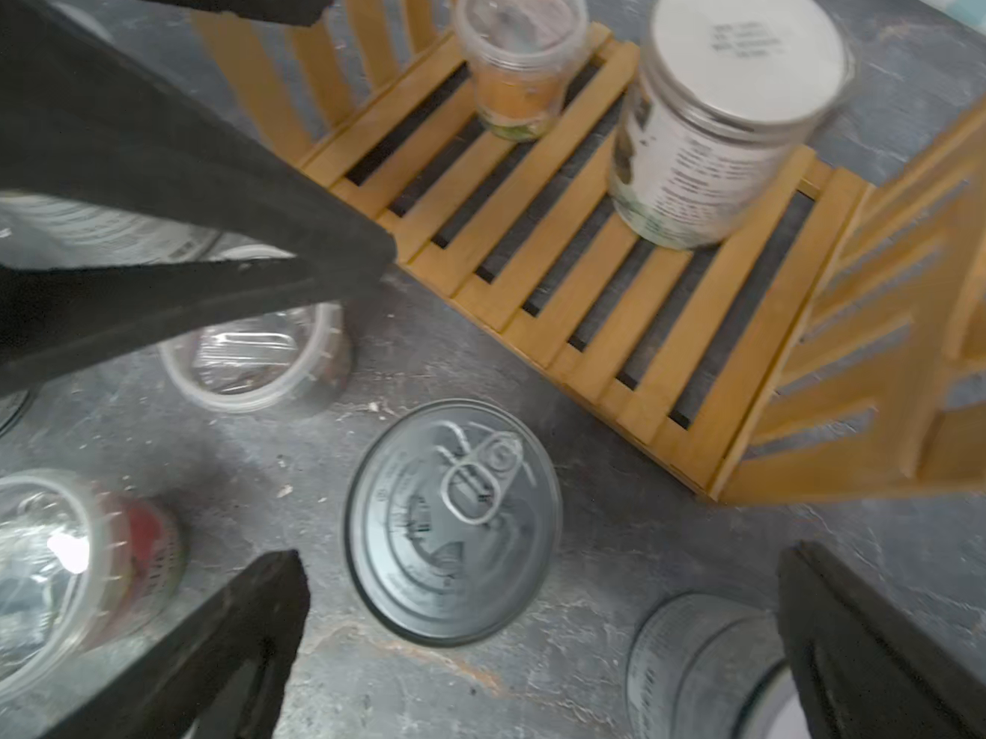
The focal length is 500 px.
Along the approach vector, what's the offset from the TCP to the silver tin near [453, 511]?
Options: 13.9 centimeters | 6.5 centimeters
6.5 centimeters

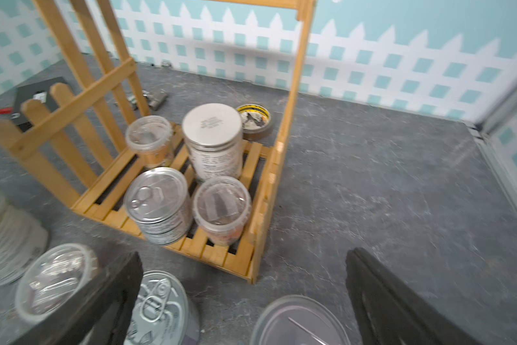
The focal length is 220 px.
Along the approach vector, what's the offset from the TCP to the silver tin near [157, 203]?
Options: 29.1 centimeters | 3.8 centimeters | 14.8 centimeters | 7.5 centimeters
14.8 centimeters

